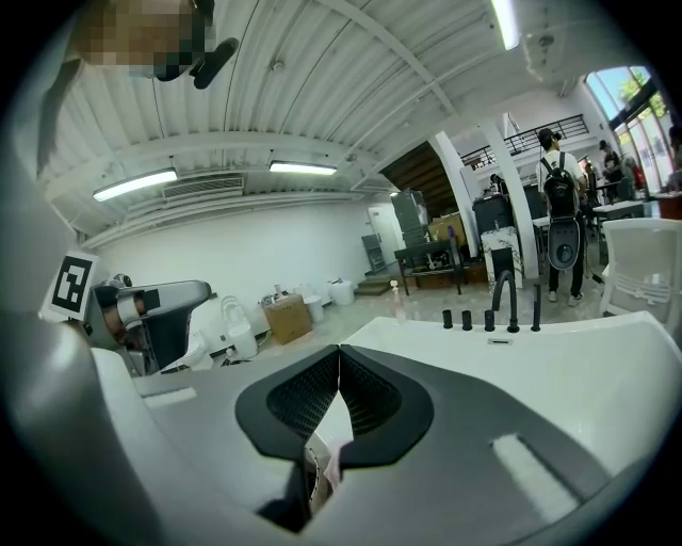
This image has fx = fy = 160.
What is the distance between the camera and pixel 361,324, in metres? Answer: 2.29
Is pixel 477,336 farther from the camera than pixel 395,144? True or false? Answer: False
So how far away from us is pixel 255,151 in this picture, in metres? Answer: 1.88
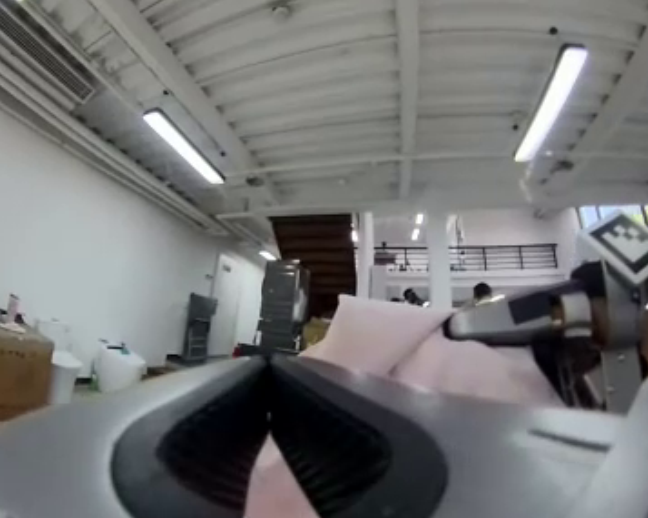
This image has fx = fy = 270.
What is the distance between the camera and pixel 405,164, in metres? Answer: 2.66
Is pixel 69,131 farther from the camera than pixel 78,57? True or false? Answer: True
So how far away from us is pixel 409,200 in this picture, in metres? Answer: 3.34
